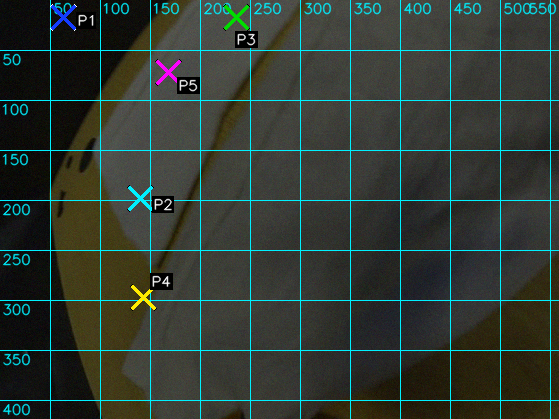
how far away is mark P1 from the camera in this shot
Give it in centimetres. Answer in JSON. {"value_cm": 36}
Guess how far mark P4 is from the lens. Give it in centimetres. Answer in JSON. {"value_cm": 22}
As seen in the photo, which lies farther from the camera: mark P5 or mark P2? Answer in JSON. {"value": "mark P5"}
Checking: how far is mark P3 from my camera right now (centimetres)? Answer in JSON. {"value_cm": 27}
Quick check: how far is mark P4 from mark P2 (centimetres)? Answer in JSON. {"value_cm": 9}
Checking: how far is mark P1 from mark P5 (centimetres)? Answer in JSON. {"value_cm": 26}
